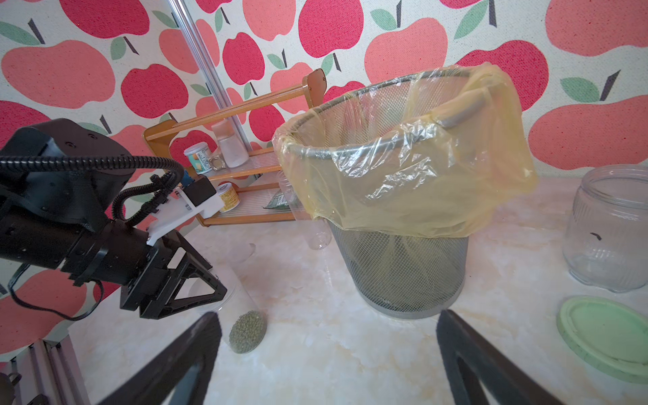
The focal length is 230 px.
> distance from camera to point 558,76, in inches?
approx. 16.9 in
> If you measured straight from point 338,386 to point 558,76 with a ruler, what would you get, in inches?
approx. 24.7 in
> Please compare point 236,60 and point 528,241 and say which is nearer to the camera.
point 528,241
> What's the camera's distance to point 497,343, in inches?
approx. 11.0 in
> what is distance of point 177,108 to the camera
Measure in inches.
approx. 30.6 in
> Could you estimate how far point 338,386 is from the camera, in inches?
approx. 11.5 in
